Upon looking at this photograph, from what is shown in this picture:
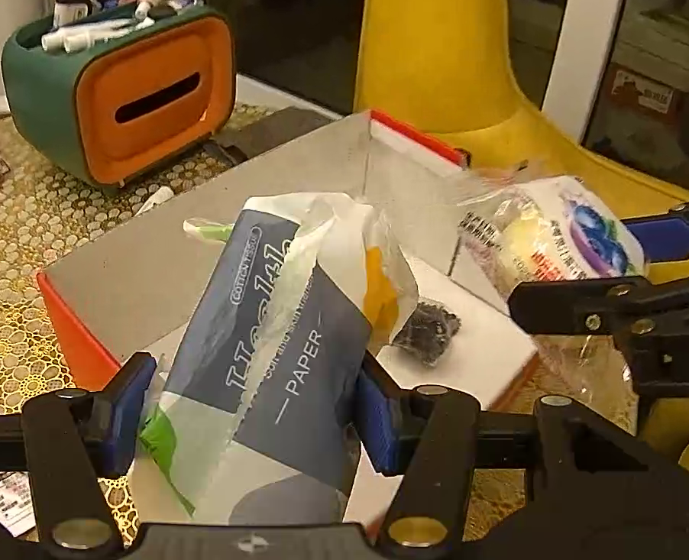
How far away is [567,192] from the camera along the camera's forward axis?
0.197 meters

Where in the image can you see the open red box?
(74, 315)

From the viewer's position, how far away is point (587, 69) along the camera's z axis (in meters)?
0.949

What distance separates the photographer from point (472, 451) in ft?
0.279

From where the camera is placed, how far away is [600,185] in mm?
648

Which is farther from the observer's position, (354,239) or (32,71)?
(32,71)

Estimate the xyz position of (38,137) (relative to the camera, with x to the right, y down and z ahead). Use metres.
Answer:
(-0.276, -0.128, 0.456)

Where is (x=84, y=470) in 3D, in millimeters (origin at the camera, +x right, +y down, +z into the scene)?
(-35, 28, 72)

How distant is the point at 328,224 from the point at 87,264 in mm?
220

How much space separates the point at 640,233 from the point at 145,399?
0.624 ft

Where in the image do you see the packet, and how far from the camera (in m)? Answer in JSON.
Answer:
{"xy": [555, 239], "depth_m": 0.186}

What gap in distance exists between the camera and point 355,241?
0.133 meters

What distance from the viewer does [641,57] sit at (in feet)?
3.411

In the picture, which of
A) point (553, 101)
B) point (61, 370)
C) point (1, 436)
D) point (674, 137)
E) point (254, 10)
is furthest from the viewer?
point (254, 10)

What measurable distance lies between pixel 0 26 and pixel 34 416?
1695mm

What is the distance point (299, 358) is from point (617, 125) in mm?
1306

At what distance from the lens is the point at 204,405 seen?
0.355 ft

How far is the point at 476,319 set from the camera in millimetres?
431

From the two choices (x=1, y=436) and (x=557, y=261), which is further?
(x=557, y=261)
